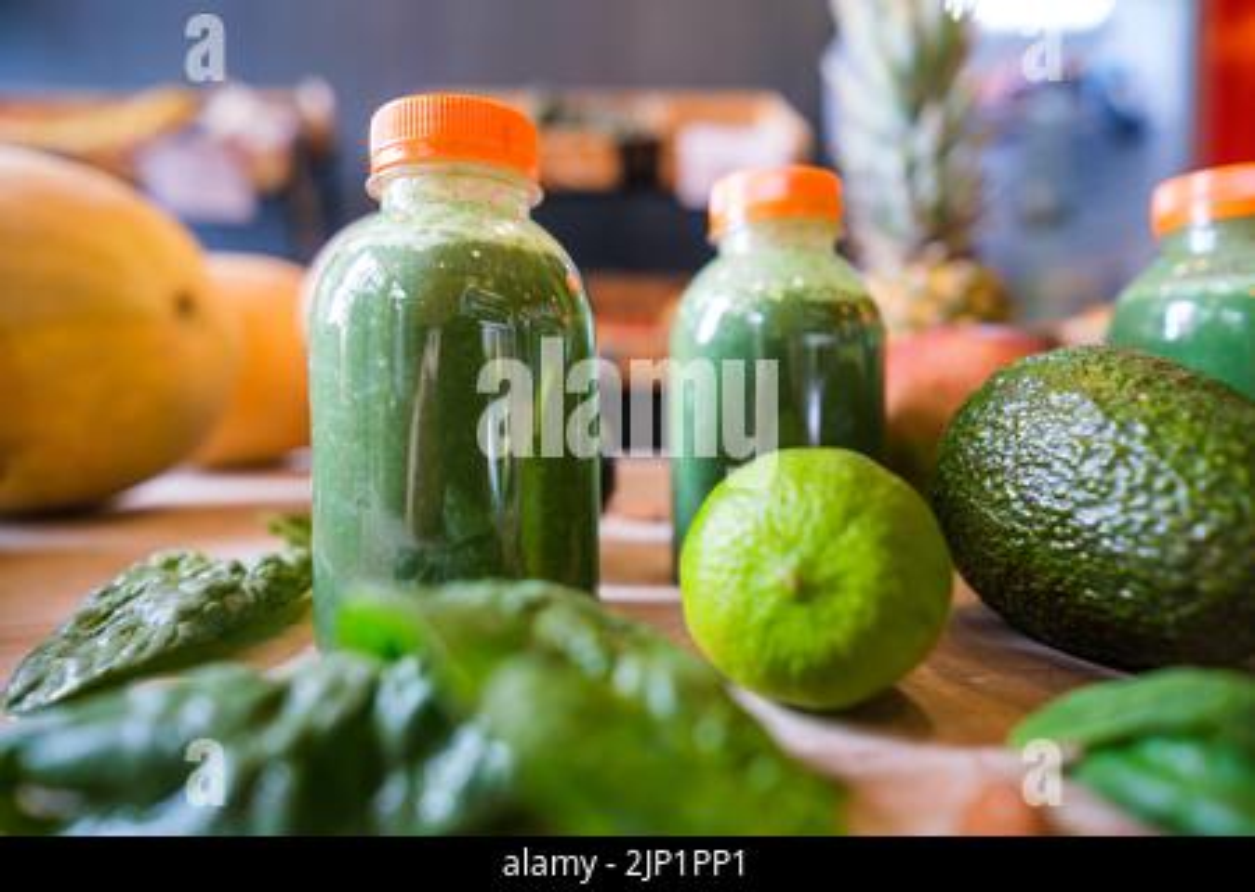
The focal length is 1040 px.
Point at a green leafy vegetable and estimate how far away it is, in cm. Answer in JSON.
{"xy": [598, 712], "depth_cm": 16.9}
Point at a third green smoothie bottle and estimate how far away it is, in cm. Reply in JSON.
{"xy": [776, 330], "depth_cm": 29.2}
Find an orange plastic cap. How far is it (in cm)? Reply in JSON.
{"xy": [453, 132], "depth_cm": 23.7}
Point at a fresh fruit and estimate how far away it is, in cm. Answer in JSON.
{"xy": [815, 578], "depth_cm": 21.1}
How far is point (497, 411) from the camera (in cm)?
24.2
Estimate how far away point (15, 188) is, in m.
0.380
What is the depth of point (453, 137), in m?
0.238
